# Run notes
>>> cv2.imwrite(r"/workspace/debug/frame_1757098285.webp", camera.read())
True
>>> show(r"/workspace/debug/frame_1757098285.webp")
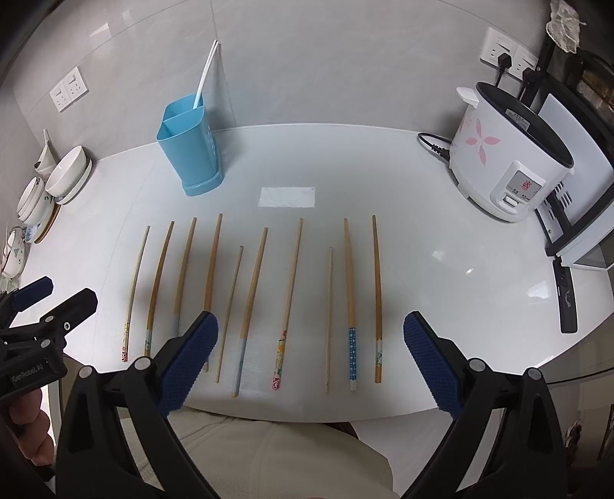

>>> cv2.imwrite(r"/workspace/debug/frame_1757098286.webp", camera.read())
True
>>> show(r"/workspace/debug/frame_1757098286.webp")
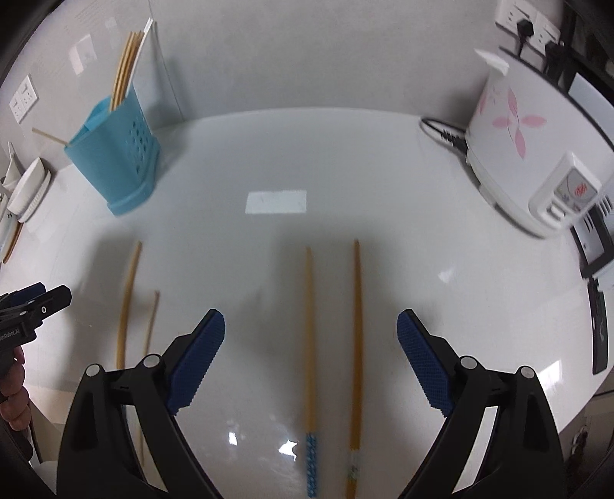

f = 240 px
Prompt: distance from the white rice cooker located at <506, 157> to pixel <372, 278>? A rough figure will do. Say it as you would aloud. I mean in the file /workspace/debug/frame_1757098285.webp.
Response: Eleven inches.

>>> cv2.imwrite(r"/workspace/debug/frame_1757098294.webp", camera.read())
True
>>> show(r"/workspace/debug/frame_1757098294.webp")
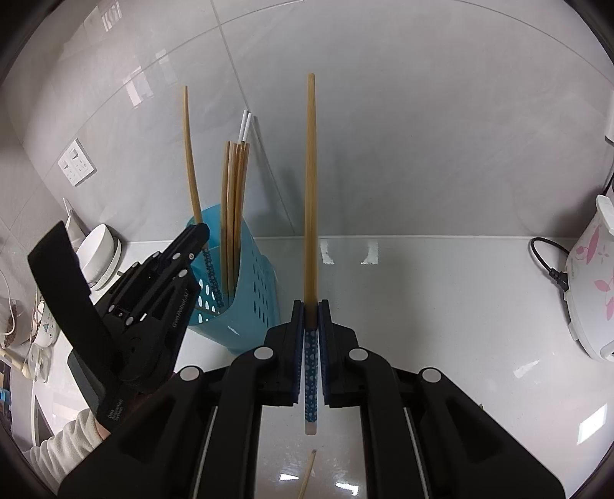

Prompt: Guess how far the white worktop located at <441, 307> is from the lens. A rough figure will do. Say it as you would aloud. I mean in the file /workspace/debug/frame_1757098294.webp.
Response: Eleven inches.

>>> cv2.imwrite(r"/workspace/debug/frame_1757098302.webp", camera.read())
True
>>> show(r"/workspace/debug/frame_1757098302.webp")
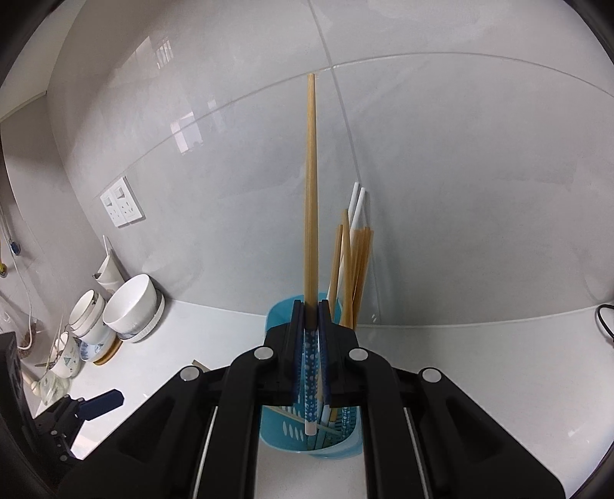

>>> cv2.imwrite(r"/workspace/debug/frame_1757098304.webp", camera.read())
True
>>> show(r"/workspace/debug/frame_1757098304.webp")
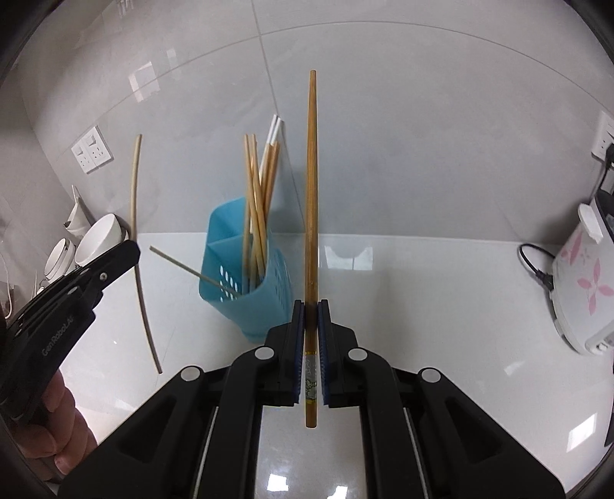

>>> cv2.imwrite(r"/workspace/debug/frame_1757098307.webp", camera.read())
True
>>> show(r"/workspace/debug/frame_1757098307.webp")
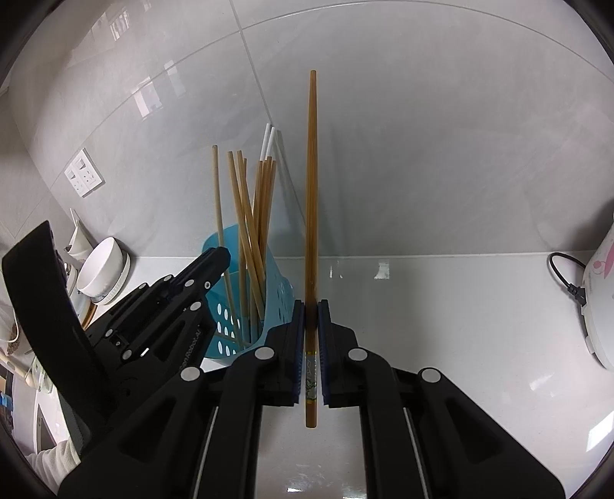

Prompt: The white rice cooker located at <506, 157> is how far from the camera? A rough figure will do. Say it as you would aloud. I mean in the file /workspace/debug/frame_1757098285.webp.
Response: Ten inches.

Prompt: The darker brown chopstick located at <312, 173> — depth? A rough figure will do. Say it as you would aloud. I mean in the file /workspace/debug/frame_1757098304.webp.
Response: Five inches.

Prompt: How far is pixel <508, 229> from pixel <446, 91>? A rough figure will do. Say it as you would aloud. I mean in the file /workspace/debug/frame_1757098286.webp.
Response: Ten inches.

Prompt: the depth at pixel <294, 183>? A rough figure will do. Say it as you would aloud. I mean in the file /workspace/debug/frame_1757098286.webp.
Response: Ten inches.

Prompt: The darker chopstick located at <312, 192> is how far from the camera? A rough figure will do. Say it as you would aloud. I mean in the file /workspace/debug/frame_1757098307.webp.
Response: Five inches.

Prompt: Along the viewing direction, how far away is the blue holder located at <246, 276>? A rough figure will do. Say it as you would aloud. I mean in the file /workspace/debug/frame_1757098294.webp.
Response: Nine inches.

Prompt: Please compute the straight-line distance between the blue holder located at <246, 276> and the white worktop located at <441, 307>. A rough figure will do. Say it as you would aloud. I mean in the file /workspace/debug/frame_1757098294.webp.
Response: Ten inches.

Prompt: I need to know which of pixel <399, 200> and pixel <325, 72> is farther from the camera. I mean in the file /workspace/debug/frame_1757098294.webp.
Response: Pixel <399, 200>.

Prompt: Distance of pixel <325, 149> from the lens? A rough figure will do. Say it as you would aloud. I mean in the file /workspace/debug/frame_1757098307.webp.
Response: Nine inches.

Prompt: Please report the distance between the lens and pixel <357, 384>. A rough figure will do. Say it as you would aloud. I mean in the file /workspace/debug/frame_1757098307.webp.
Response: Three inches.

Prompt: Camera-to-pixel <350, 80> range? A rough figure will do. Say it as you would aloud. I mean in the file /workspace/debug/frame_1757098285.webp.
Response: Fourteen inches.

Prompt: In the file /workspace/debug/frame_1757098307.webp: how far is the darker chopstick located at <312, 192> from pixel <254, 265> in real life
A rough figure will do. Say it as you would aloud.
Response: Four inches.

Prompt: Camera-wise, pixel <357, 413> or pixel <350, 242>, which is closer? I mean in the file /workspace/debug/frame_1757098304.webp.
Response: Pixel <357, 413>.

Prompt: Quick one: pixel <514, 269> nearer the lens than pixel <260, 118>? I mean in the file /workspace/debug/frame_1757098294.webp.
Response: No.

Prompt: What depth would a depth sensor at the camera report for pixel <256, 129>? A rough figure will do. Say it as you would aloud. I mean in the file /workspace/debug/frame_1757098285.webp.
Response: Eighteen inches.

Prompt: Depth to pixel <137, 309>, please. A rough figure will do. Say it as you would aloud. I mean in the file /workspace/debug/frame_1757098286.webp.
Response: Seven inches.

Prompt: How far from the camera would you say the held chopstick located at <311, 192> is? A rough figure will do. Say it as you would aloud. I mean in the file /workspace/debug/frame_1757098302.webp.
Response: Five inches.

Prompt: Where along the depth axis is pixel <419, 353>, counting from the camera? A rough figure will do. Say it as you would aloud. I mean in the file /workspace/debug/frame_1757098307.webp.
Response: Ten inches.

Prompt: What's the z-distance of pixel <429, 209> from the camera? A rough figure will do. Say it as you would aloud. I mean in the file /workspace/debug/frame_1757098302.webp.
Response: Eight inches.

